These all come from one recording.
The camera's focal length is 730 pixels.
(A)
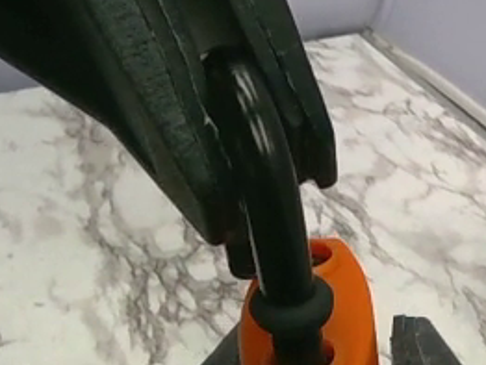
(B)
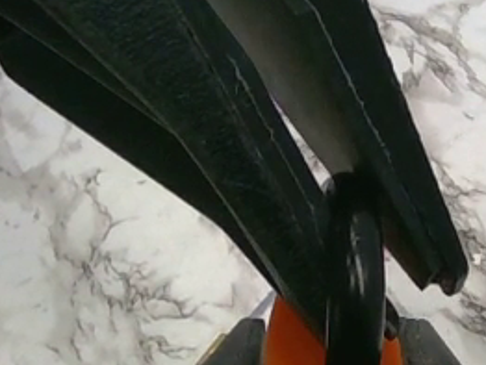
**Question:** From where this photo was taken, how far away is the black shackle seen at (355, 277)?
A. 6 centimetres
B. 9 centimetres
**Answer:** B

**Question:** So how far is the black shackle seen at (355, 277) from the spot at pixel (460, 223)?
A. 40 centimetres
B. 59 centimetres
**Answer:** A

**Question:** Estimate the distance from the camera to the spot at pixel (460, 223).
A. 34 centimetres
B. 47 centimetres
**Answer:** B

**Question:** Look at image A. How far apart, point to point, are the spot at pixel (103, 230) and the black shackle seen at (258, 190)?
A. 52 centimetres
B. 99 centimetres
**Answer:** A

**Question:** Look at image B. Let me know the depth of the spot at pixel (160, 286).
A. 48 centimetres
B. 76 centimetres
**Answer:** A

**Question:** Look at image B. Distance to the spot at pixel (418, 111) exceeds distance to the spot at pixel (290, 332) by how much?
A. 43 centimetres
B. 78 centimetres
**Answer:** A

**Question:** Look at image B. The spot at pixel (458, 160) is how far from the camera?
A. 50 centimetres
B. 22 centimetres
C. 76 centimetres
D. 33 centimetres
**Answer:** A

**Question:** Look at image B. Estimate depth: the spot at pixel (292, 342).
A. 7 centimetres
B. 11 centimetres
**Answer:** B

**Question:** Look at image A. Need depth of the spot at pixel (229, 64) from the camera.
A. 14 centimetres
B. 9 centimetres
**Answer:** B

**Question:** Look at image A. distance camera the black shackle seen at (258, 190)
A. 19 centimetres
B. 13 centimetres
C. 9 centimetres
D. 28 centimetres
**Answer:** C

